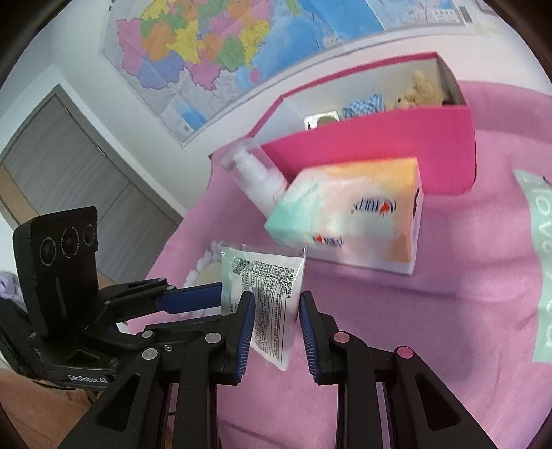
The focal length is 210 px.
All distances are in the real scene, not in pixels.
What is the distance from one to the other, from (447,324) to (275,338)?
0.382 ft

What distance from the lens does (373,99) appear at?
8.78 inches

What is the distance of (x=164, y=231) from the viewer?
1362mm

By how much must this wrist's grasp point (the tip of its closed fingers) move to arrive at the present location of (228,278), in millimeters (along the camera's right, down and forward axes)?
(-35, -11, 16)

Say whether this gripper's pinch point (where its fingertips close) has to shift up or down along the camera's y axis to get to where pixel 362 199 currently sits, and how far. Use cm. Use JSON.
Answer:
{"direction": "up", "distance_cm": 6.6}

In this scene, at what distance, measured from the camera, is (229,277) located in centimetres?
14.5

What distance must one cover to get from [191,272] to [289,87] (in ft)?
1.287

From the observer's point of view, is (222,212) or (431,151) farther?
(222,212)

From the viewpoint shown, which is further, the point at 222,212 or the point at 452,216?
the point at 222,212

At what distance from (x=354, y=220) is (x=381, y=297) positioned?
6.4 cm

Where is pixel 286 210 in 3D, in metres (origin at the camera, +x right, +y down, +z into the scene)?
(0.008, -0.027, 0.184)

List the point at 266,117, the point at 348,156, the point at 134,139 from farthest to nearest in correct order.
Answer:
1. the point at 134,139
2. the point at 266,117
3. the point at 348,156

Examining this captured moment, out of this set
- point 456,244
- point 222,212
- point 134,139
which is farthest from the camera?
point 134,139

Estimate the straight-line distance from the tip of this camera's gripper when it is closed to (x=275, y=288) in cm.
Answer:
2.0

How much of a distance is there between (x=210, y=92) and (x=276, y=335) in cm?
56.1

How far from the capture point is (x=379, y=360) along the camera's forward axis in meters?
0.065

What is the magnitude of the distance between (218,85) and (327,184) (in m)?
0.438

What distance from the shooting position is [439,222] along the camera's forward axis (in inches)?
5.75

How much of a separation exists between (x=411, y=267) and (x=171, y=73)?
68.1 centimetres

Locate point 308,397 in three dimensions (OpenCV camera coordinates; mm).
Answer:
(23, 114, 126)

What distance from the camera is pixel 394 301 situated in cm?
13.7

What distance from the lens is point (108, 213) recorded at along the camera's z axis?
1060 millimetres

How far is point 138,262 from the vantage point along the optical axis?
1.233 m

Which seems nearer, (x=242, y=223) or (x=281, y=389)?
(x=281, y=389)

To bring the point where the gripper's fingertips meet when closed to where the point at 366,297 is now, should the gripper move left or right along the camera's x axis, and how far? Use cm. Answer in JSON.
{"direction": "right", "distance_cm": 6.8}

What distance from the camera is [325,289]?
0.180 metres

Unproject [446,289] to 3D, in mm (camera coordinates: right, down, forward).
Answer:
(120, 34, 113)
